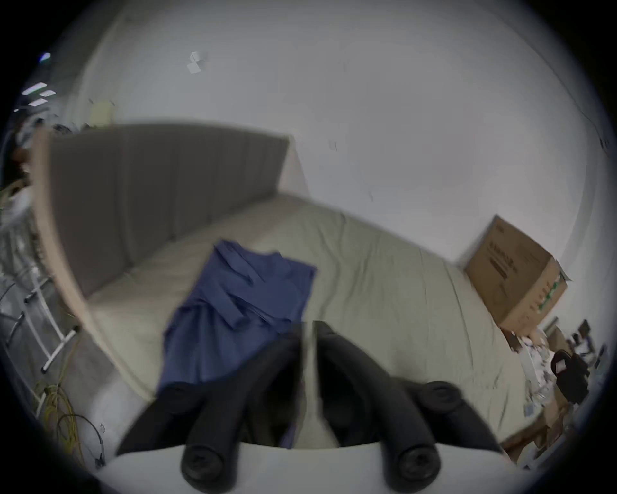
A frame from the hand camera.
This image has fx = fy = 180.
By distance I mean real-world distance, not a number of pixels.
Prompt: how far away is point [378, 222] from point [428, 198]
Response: Between point [428, 198] and point [378, 222], the distance is 36.7 cm.

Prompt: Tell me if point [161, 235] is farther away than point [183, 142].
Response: yes

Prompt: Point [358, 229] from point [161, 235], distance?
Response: The distance separating point [358, 229] and point [161, 235] is roughly 86.2 cm.

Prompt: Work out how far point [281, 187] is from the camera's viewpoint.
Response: Along the camera's viewing axis, point [281, 187] is 118.3 cm out.

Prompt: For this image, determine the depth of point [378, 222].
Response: The depth at point [378, 222] is 112.4 cm.

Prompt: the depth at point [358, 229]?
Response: Seen from the camera, point [358, 229] lies at a depth of 94.0 cm.

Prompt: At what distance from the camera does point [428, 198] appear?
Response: The image puts point [428, 198] at a depth of 96.3 cm.

